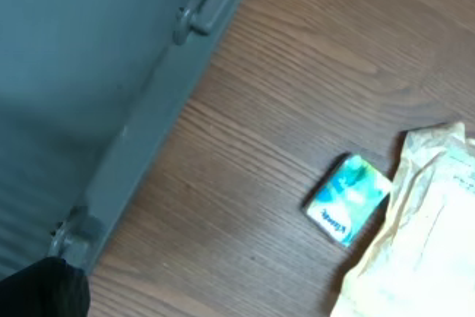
1. Mirror this picture across its vertical midline: is the small teal packet at x=354, y=190 now right or left of centre?
left
2. If I pad the canvas so the beige pouch ends up centred, which side needs the extra padding, right or left?
right
